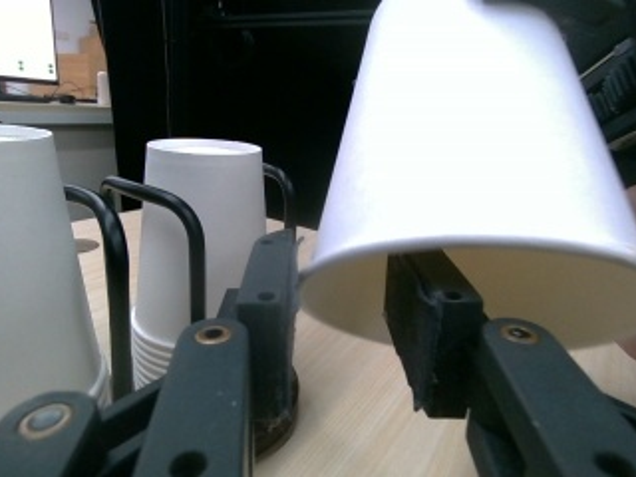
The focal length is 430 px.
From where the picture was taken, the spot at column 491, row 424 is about 6.9 centimeters away.
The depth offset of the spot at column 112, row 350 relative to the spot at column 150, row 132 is -122.9 centimeters.
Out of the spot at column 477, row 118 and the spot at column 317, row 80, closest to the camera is the spot at column 477, row 118.
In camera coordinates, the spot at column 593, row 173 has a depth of 9.6 centimeters.
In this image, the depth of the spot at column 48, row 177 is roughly 12.9 centimeters.
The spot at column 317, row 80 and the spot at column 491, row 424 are 128.2 centimeters apart.
